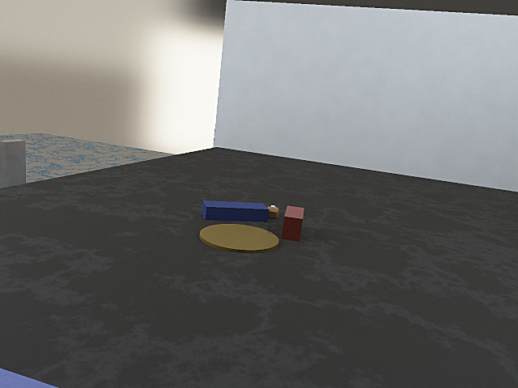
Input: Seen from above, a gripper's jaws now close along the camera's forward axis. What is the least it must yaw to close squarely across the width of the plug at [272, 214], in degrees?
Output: 88 degrees
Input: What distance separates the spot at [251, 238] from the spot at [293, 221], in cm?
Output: 6 centimeters
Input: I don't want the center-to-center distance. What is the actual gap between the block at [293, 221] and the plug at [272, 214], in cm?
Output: 3 centimeters
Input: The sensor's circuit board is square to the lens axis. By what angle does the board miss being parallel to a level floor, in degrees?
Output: 78 degrees
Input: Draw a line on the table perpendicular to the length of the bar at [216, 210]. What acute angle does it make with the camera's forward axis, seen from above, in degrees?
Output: 15 degrees
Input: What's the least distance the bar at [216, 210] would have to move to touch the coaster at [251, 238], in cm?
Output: 3 centimeters
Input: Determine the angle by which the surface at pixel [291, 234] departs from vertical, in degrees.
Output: 0 degrees
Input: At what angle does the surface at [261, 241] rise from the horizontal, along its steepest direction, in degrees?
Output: 0 degrees
